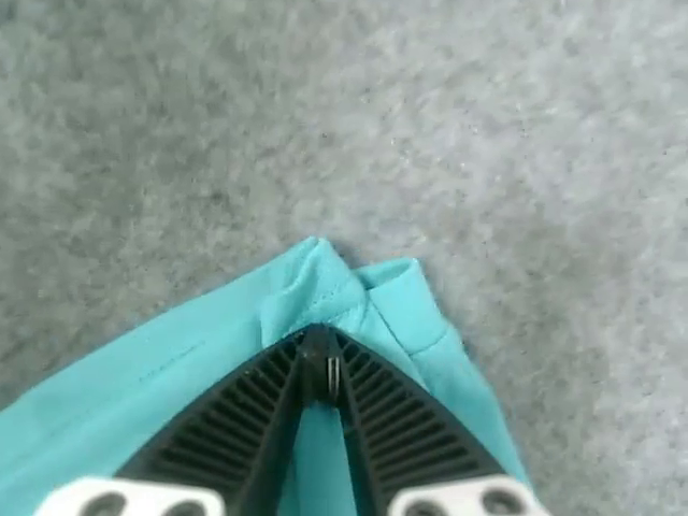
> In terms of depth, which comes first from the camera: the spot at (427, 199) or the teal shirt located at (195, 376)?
The teal shirt located at (195, 376).
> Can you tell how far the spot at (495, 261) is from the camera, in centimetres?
Roughly 14.5 cm.
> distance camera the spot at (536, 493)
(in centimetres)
Roughly 14.2 cm.
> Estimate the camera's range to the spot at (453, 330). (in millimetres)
Roughly 131 mm.
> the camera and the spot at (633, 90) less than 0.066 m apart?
No.
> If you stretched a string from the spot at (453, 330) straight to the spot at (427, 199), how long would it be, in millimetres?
Roughly 39 mm.
